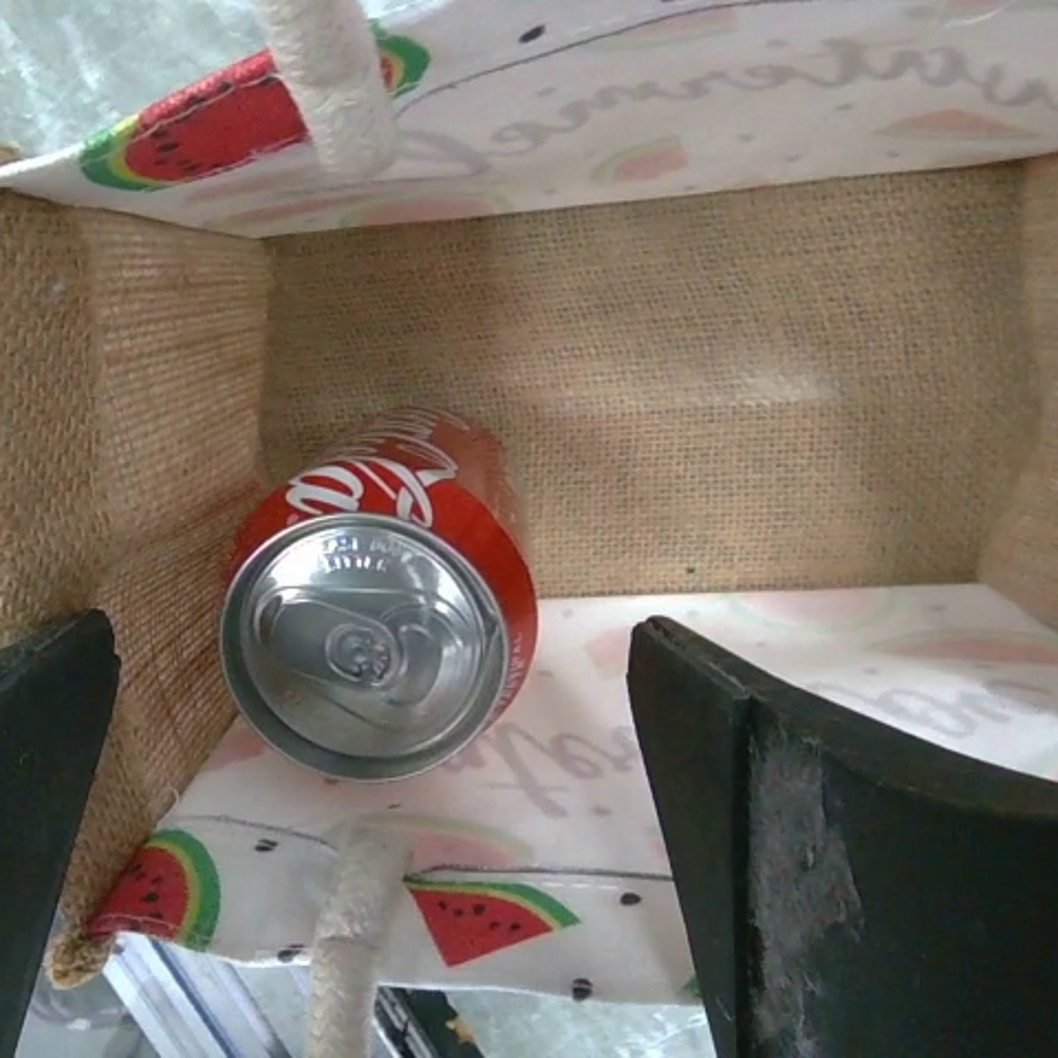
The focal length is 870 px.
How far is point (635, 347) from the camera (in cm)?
24.8
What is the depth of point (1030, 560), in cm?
21.4
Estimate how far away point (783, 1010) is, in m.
0.089
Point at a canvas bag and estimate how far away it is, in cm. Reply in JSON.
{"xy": [812, 384], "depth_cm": 24.5}
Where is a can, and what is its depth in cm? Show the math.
Position in the image: (380, 616)
Opposite edges: (220, 624), (526, 571)
Size in pixels = sqrt((526 - 220)^2 + (624 - 571)^2) = 311 px
Physical size ≈ 5.9 cm
Distance from the camera = focal length * physical size / size in pixels = 870 * 5.9 / 311 = 16.5 cm
